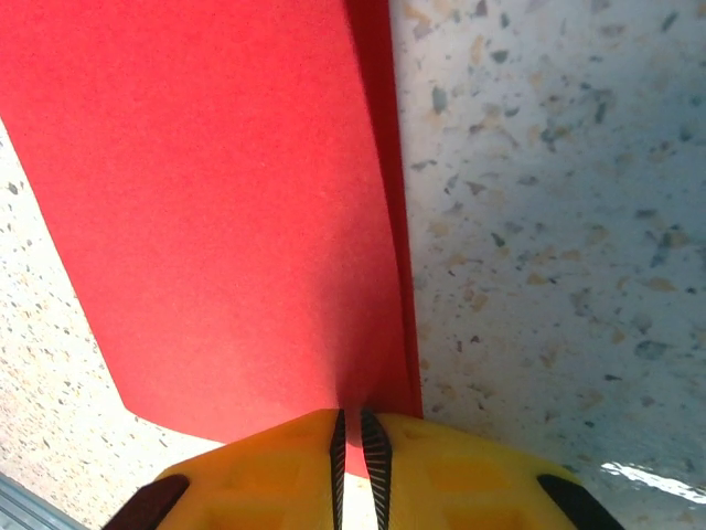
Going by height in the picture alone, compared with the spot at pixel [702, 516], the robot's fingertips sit higher.
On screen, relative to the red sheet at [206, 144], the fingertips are lower.
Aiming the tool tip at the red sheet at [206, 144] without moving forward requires 1.1 in left and 2.3 in up.
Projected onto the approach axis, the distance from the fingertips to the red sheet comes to 0.5 in.
